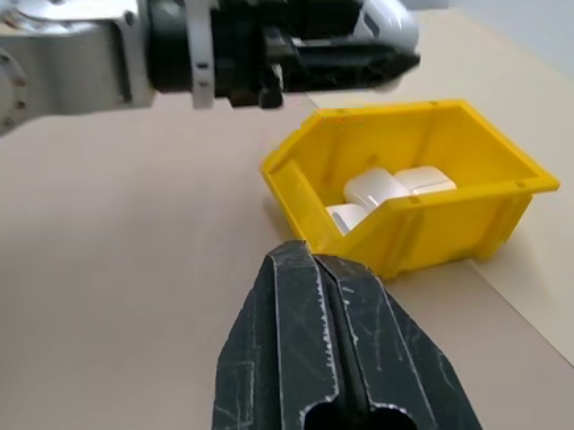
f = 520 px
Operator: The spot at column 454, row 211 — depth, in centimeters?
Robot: 32.5 cm.
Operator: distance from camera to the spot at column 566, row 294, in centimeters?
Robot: 37.7 cm.
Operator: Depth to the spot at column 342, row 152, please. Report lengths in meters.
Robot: 0.382 m.
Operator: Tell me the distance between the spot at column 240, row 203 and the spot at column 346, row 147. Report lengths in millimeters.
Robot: 89 mm.
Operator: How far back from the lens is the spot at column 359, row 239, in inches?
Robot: 12.1 in.
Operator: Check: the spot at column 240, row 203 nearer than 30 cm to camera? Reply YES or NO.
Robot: NO.
